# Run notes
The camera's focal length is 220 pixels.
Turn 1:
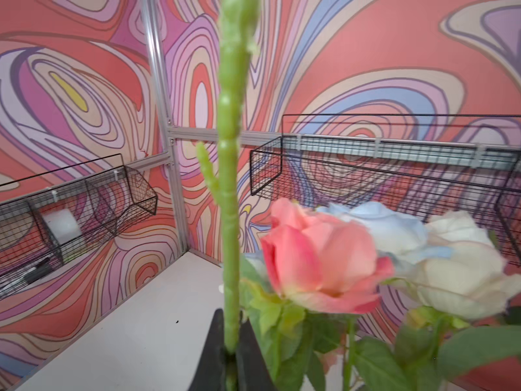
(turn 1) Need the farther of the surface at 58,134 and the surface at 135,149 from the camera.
surface at 135,149

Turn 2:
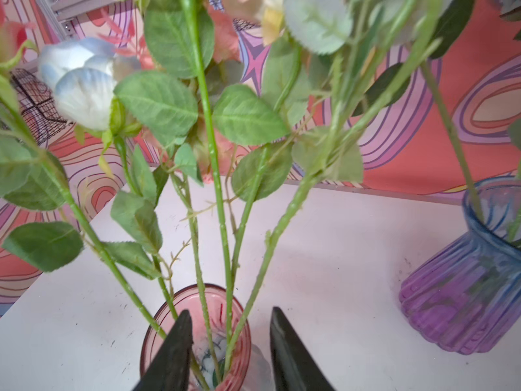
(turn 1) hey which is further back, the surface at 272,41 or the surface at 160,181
surface at 160,181

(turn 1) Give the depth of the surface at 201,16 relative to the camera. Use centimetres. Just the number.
56

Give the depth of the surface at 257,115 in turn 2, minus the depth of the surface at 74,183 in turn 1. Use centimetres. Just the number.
-36

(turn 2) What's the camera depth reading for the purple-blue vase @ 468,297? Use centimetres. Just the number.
29

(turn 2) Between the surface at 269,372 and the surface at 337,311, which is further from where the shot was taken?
surface at 337,311

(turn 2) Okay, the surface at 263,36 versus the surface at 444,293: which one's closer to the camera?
surface at 263,36

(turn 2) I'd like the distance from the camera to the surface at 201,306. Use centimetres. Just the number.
22

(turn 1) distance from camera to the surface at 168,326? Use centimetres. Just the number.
58

